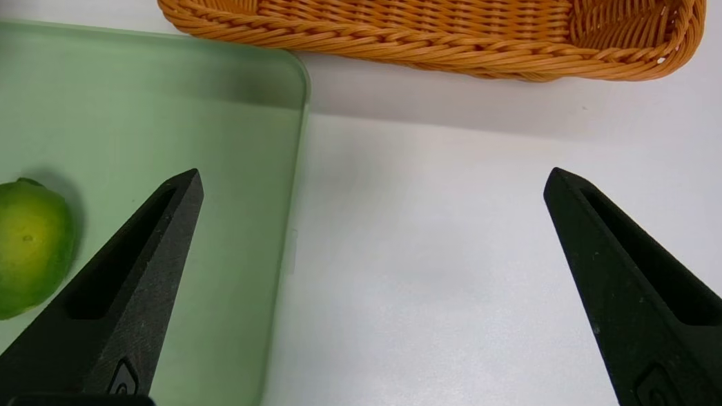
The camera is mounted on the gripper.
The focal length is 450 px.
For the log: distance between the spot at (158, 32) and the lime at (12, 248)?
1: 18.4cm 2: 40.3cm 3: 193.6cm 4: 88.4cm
1
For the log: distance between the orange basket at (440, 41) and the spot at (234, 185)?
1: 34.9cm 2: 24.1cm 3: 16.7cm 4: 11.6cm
3
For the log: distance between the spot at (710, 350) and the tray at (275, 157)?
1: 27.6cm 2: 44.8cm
1
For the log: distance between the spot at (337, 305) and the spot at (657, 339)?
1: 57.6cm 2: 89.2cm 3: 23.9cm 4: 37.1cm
3
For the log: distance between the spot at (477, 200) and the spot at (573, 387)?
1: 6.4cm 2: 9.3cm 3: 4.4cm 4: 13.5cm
4
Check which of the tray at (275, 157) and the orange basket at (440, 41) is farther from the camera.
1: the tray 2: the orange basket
1
